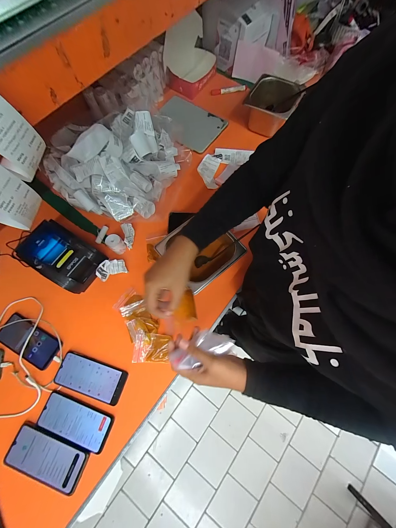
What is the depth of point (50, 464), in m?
0.425
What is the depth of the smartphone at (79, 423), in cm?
44.7
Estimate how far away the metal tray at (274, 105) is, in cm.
69.0
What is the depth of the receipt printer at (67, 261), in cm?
51.4
